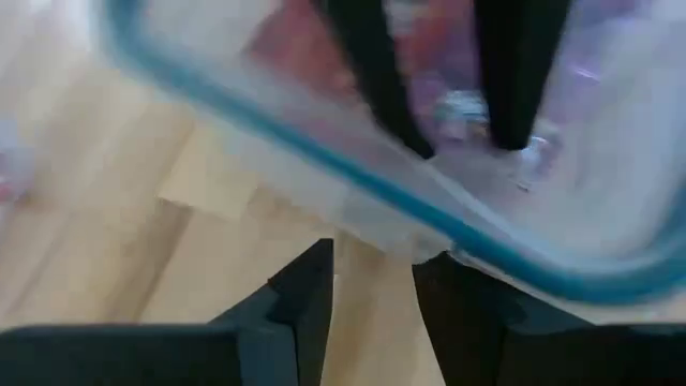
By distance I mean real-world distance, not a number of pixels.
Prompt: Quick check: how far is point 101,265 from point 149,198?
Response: about 3.7 cm

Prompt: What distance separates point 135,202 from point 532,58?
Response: about 18.0 cm

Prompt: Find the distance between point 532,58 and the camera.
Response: about 8.6 cm

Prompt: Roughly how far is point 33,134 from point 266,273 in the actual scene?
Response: about 16.6 cm

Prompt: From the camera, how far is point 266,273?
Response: about 15.3 cm

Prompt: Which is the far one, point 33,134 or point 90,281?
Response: point 33,134

